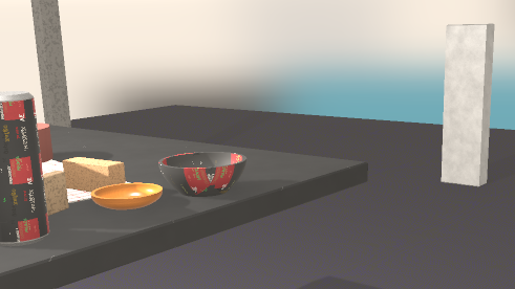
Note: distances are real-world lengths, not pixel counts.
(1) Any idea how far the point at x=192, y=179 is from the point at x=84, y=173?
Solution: approx. 14.3cm
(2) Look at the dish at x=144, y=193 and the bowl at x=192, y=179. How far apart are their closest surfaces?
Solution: approx. 1.2cm
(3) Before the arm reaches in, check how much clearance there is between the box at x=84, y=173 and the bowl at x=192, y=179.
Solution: approx. 4.1cm
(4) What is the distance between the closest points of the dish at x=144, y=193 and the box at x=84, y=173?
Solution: approx. 0.8cm
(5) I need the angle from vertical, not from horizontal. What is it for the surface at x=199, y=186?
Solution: approx. 37 degrees
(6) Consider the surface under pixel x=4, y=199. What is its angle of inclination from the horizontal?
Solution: approx. 90 degrees
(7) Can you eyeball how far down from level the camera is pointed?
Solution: approx. 10 degrees
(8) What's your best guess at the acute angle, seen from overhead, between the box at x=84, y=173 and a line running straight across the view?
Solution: approx. 36 degrees
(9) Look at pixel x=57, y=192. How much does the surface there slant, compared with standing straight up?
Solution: approx. 0 degrees
